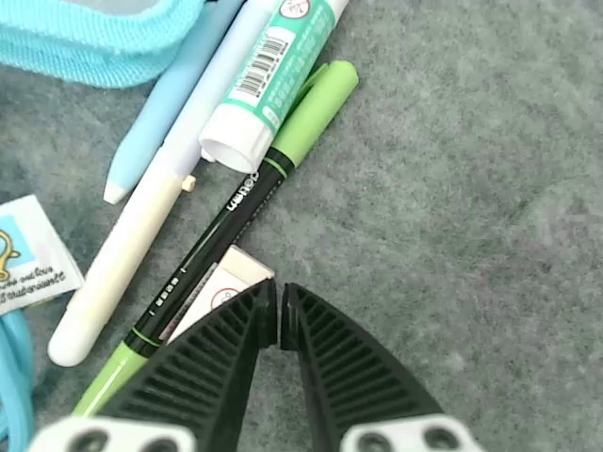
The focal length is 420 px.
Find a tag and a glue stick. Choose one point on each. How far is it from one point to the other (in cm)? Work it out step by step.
Tag: at (33, 259), depth ≈ 11.7 cm
Glue stick: at (274, 79), depth ≈ 12.8 cm
Offset across the image ≈ 8.4 cm
Depth offset = 12.8 − 11.7 = 1.1 cm
Distance = √(offset across the image² + depth offset²) = √(8.4² + 1.1²) = 8.5 cm
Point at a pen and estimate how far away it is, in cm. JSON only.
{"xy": [221, 227], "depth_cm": 13.2}
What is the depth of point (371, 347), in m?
0.099
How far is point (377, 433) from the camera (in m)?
0.072
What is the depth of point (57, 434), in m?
0.068
